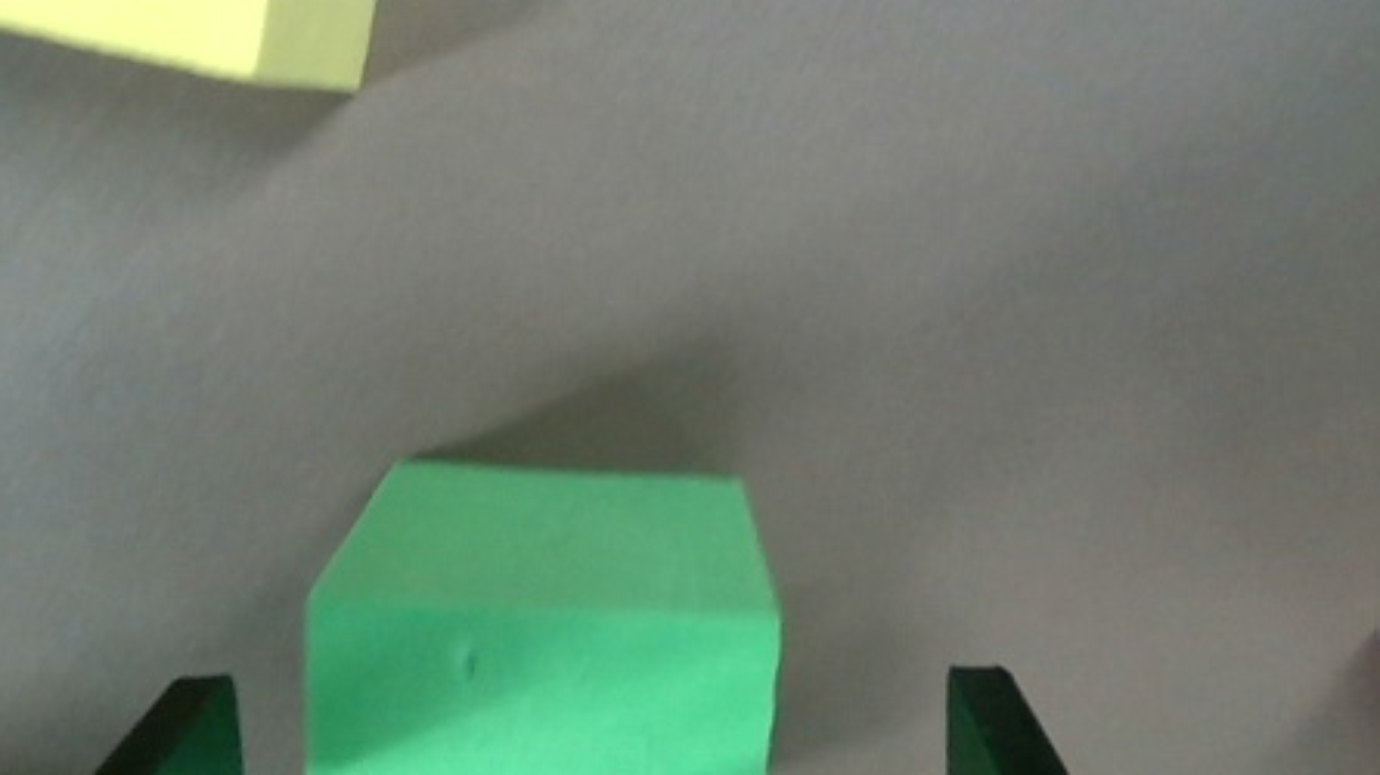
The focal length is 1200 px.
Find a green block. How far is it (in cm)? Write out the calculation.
Position in the image: (538, 646)
Edge pixels: (308, 726), (767, 739)
Size in pixels = √((767 - 308)² + (739 - 726)²) = 459 px
Actual size ≈ 6.0 cm
Depth = focal length × actual size / size in pixels = 1200 × 6.0 / 459 = 15.7 cm
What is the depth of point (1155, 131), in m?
0.211
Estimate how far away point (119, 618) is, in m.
0.212
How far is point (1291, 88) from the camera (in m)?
0.211
